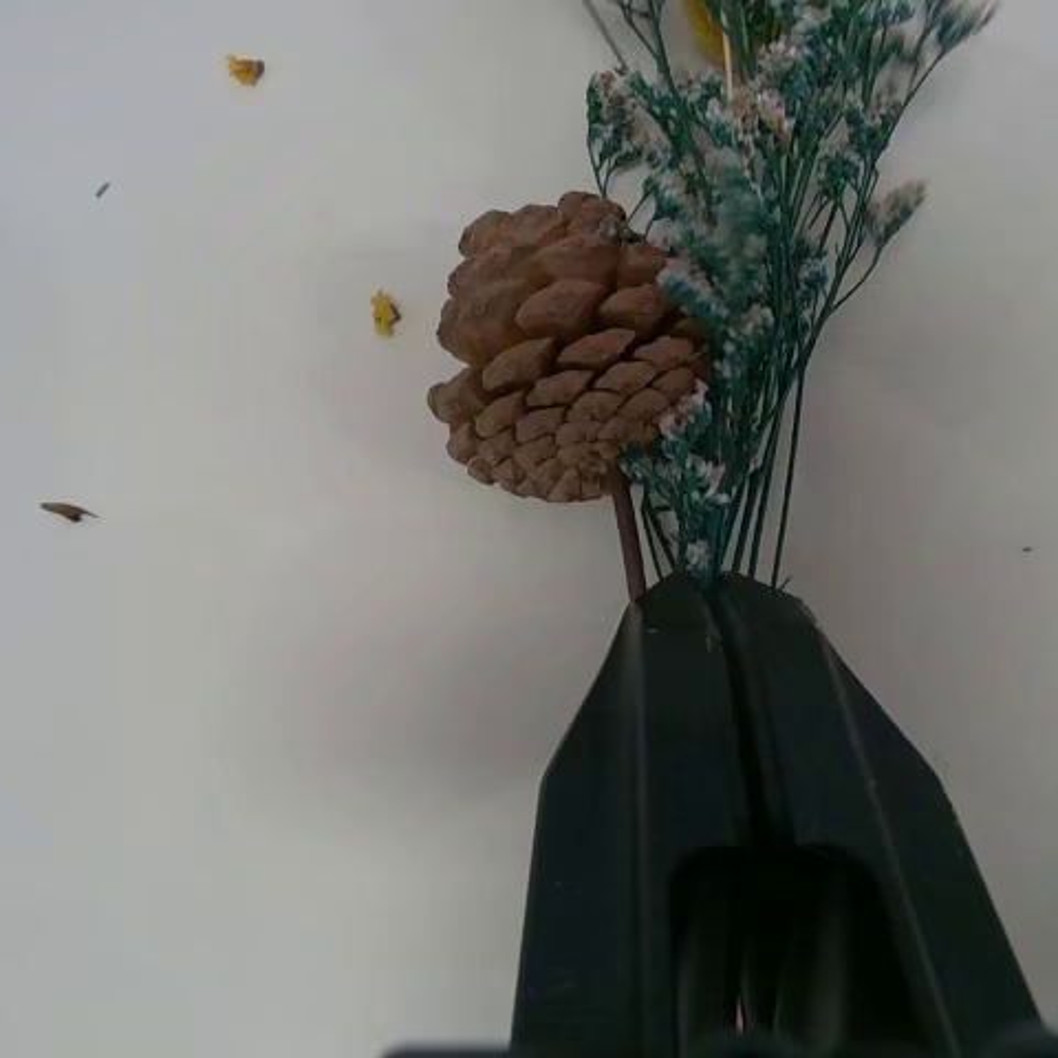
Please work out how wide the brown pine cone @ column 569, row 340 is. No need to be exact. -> 0.03 metres
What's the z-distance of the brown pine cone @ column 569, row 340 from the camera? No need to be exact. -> 0.11 metres
